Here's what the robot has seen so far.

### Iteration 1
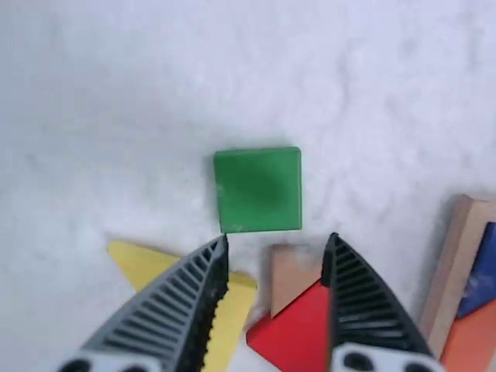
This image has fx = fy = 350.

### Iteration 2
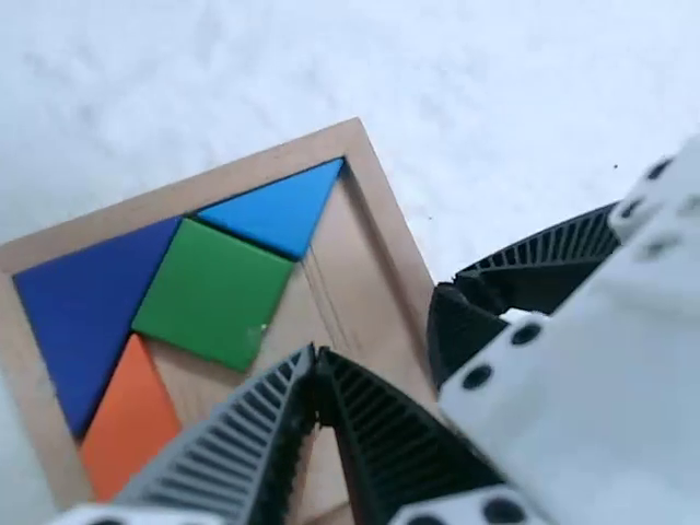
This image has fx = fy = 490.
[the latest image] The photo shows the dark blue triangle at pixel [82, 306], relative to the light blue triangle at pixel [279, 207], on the left.
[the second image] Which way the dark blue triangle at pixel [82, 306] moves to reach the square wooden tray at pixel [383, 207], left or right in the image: right.
